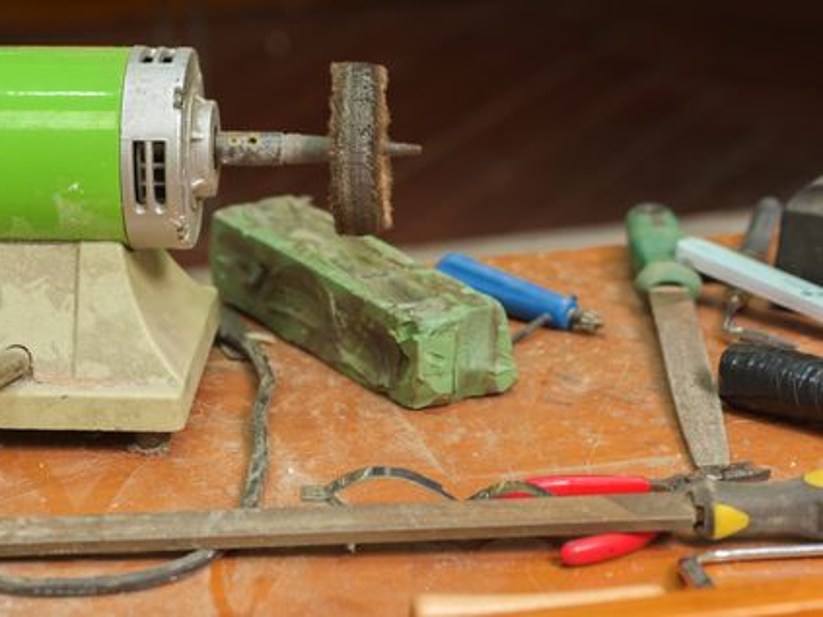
- 3D distance between the metal tool shaft near x=316, y=528 and the green polishing compound bar near x=362, y=306: 11.8 cm
- width of the green polishing compound bar near x=362, y=306: 4.7 cm
- true width of the blue plastic handled tool near x=520, y=294: 1.4 cm
- depth of the green polishing compound bar near x=362, y=306: 78.5 cm
- the light green metal body near x=18, y=143–the blue plastic handled tool near x=520, y=294 distance: 21.7 cm
